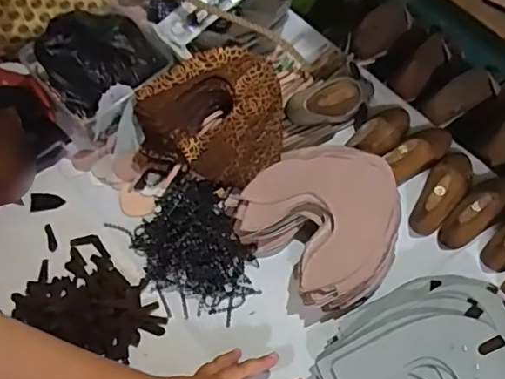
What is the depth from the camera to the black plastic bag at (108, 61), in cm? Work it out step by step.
Edges: (50, 85), (140, 27)
Real span parallel to the image plane: about 14.4 cm
Span in pixels = sqrt((140 - 50)^2 + (85 - 27)^2) = 107 px
Focal length: about 550 px
Distance = focal length * real span / span in pixels = 550 * 14.4 / 107 = 74.0 cm
